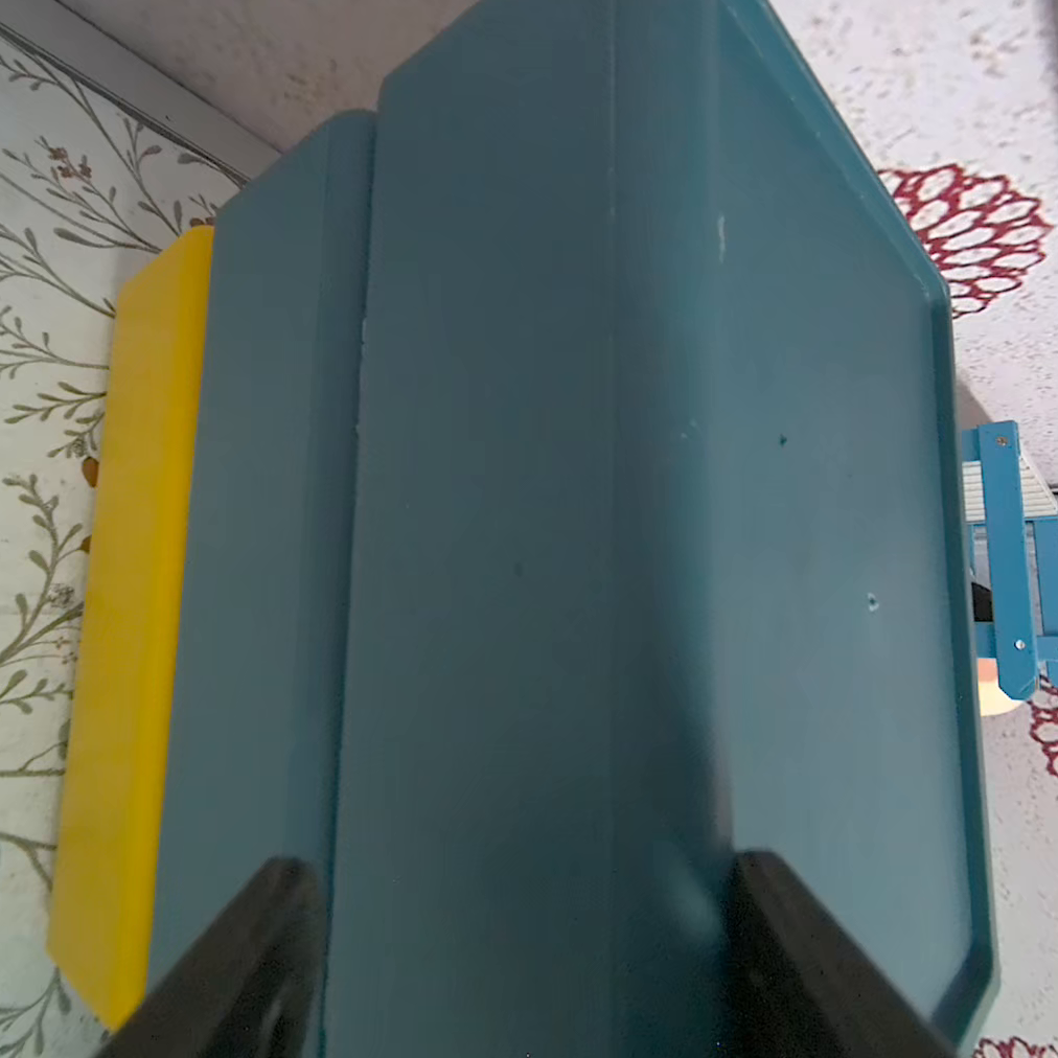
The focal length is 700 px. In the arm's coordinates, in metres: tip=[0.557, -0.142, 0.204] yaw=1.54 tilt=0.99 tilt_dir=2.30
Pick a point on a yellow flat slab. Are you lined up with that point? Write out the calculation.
Yellow flat slab: pixel (137, 635)
Spot straight below the gripper: (537, 889)
Error right in the image ≈ -0.006 m
Error up in the image ≈ 0.029 m
Image right, in the arm's axes = (cos(yaw), sin(yaw)) = (cos(1.54), sin(1.54)) = (0.031, 1.000)
Image up, in the arm's axes = (-sin(yaw), cos(yaw)) = (-1.000, 0.031)
Move = error right × image right + error up × image up = -0.006 × (0.031, 1.000) + 0.029 × (-1.000, 0.031) = (-0.029, -0.005) m
Goal = tip + move = (0.557, -0.142) + (-0.029, -0.005) = (0.528, -0.147) m
Length of the move = √((-0.029)² + (-0.005)²) = 0.029 m
Lined up (within 0.02 m)? 0.029 ≥ 0.02, so no
